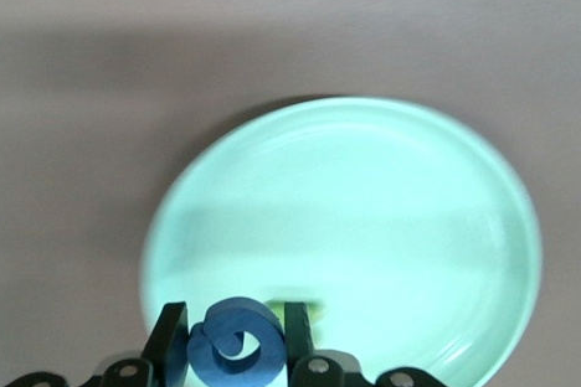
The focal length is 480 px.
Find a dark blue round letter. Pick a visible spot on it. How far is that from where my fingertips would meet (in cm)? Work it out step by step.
Where the fingertips would meet: pixel (234, 328), depth ≈ 16.4 cm
Dark blue round letter: pixel (235, 349), depth ≈ 15.2 cm
Forward = object depth - fingertip depth = 15.2 - 16.4 = -1.2 cm
Right of the fingertips ≈ 0.1 cm
Down from the fingertips ≈ 0.2 cm
Straight-line distance = sqrt(forward^2 + right^2 + down^2) = sqrt((-1.2)^2 + 0.1^2 + 0.2^2) = 1.2 cm
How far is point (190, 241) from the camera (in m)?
0.252
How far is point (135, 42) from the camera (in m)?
0.230
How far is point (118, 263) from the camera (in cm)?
26.3
